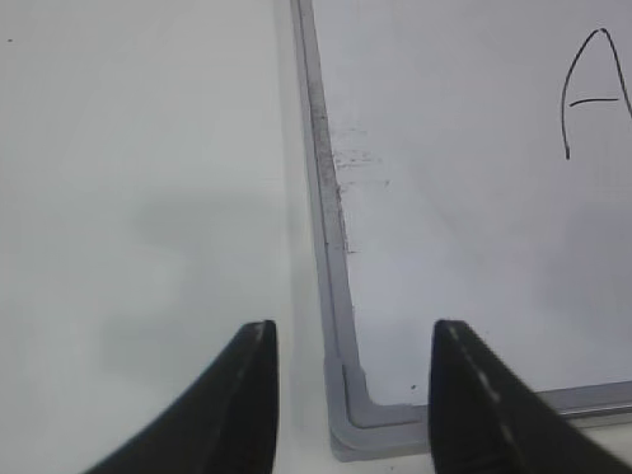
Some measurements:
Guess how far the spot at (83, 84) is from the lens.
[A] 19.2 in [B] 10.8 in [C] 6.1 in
A
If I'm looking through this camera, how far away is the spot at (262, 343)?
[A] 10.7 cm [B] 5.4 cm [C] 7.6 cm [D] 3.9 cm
A
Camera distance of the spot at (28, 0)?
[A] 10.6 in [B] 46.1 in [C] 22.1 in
C
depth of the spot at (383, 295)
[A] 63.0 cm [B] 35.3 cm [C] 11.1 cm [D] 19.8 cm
B
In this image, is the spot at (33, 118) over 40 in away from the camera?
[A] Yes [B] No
B
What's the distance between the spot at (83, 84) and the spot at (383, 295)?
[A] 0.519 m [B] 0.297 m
B
